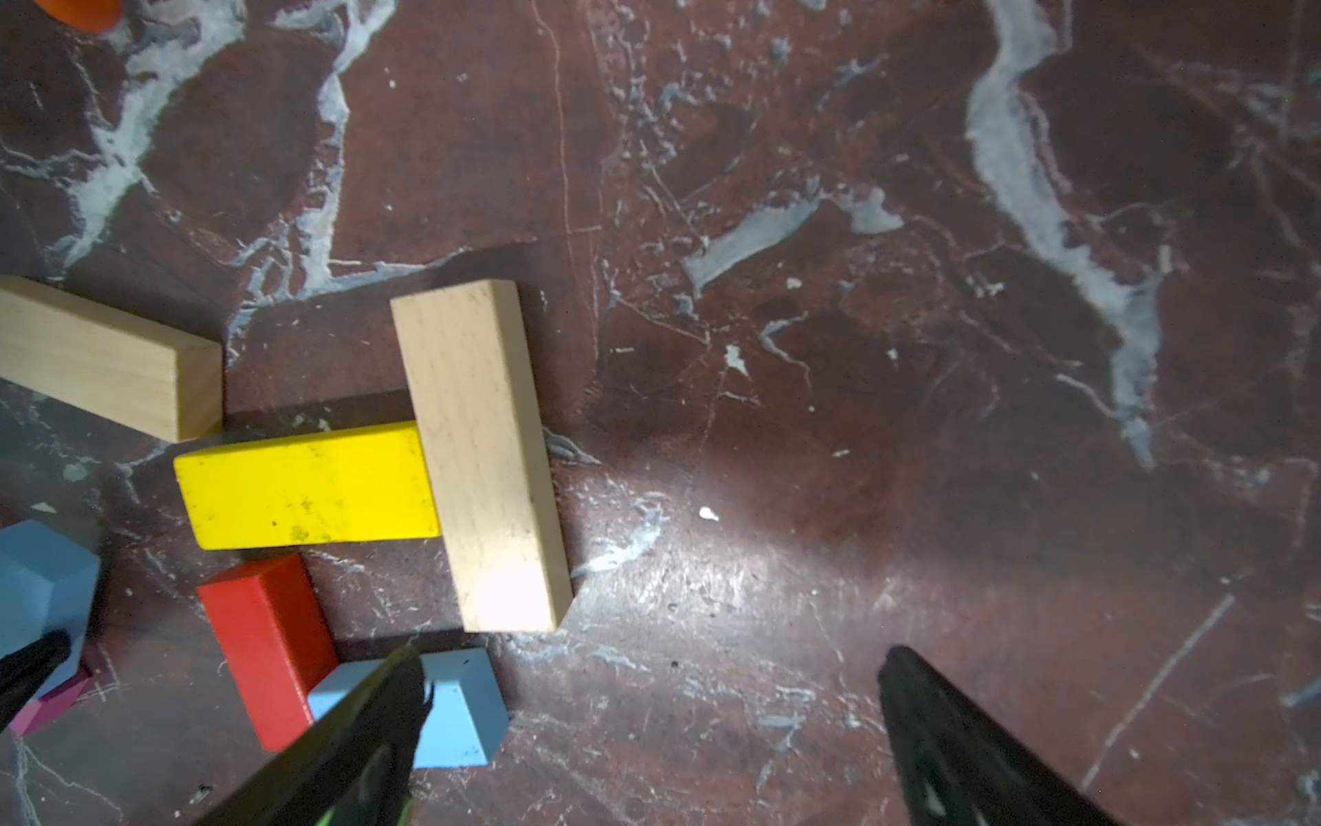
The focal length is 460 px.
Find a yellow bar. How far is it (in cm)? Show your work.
Pixel: (341, 486)
Edge pixels: (299, 435), (313, 543)
Apparent size = √((313 - 299)² + (543 - 435)²) = 109 px
Physical size ≈ 3.1 cm
Distance from the camera = focal length · physical size / apparent size = 460 · 3.1 / 109 = 13.1 cm
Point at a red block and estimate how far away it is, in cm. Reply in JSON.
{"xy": [263, 612], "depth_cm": 15.0}
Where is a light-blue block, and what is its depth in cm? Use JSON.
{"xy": [465, 727], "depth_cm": 14.1}
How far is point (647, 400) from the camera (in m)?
0.126
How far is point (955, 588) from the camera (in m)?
0.118
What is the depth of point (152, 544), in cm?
17.7
